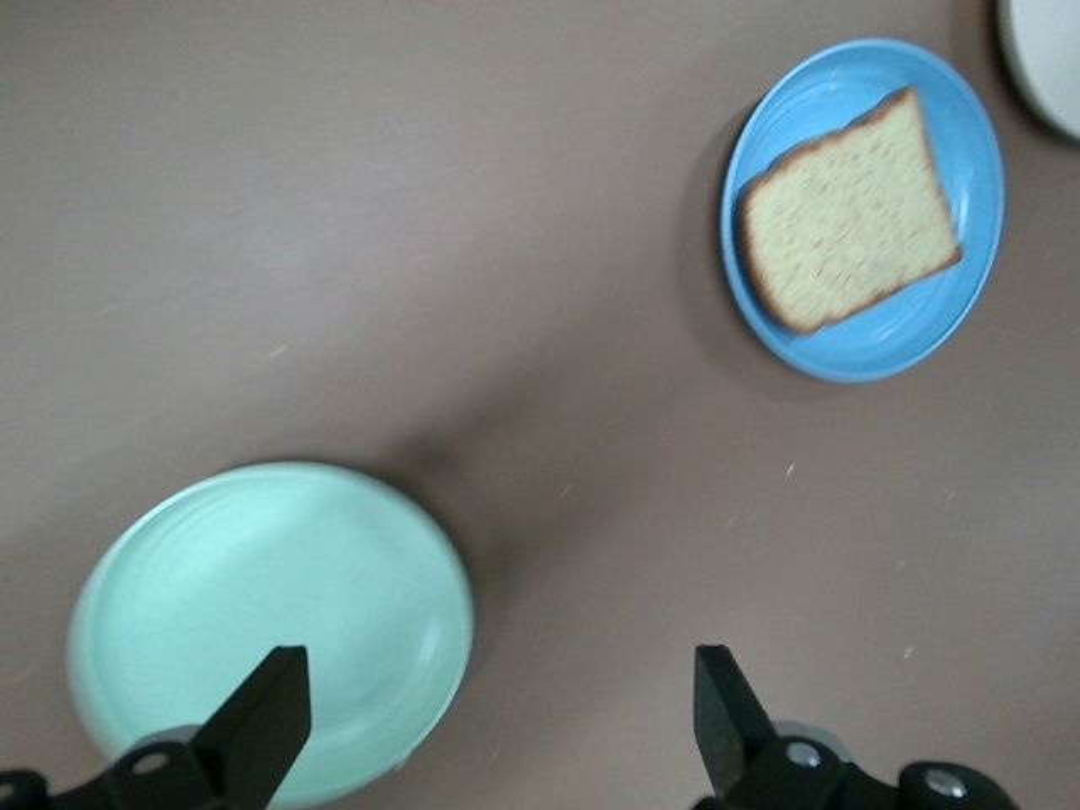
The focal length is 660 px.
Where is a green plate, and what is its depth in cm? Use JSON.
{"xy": [252, 576], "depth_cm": 35.8}
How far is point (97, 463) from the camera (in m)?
0.336
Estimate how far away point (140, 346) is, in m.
0.332
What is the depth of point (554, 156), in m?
0.369
